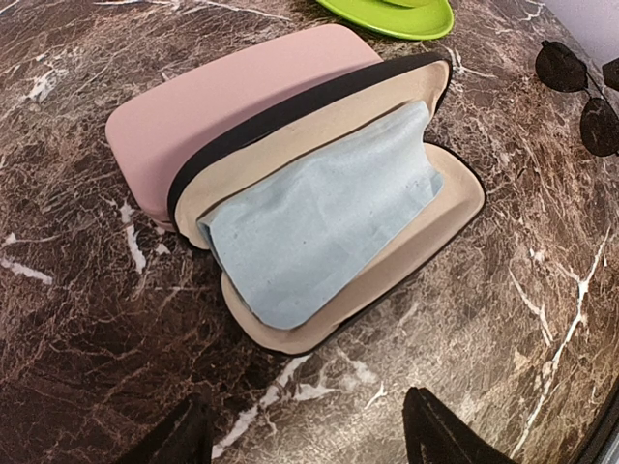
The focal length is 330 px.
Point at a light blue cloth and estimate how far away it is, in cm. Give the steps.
Location: (291, 239)
Endpoints: (306, 155), (367, 263)
Size in the image = √((367 - 306)² + (263 - 155)²) = 124 px
Real size ≈ 6.2 cm
Depth = focal length · real size / size in the image = 330 · 6.2 / 124 = 16.5 cm
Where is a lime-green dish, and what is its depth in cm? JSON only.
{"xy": [428, 21], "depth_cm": 24.1}
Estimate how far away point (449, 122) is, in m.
0.220
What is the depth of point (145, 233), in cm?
15.9
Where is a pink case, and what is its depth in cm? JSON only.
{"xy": [162, 126], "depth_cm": 14.4}
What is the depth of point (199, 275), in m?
0.159
